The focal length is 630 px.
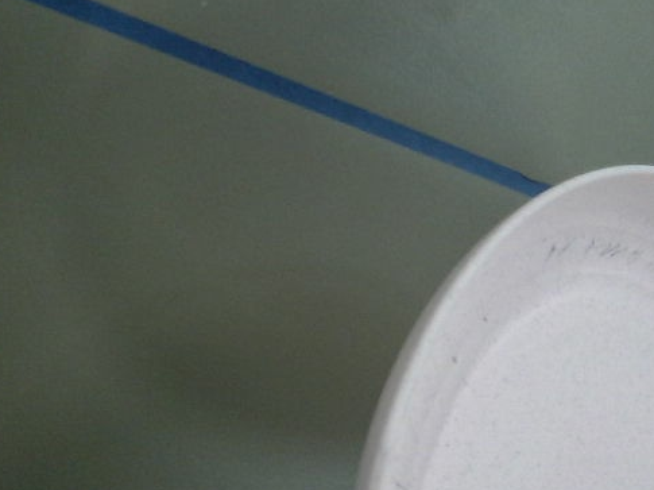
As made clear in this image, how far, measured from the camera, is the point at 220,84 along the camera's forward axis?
0.908 ft

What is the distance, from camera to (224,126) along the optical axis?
27.8cm

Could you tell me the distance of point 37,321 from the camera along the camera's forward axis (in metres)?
0.26

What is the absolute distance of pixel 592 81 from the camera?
0.34 metres

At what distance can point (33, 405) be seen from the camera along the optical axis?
0.846ft

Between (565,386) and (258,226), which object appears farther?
(258,226)

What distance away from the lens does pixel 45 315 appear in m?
0.26

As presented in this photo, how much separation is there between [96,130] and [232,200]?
64mm

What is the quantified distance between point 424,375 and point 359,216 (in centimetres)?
13.7

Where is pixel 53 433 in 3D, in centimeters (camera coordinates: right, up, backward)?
(-11.6, -8.0, -26.1)

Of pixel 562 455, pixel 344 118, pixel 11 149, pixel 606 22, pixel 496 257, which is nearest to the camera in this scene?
pixel 496 257

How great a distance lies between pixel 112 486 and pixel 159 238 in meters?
0.11

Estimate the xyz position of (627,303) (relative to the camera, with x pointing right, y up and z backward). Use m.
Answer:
(0.108, -0.021, -0.228)

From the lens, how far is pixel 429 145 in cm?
31.3

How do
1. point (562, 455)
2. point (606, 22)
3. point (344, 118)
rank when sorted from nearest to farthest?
point (562, 455) < point (344, 118) < point (606, 22)

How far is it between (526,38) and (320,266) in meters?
0.16

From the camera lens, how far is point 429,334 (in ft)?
0.54

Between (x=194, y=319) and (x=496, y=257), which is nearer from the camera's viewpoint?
(x=496, y=257)

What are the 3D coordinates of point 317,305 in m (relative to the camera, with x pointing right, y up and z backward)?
(-0.005, -0.029, -0.298)

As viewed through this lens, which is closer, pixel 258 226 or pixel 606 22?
pixel 258 226

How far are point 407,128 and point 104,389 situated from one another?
0.18 metres

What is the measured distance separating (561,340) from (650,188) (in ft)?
0.19

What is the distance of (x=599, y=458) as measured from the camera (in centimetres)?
21.7
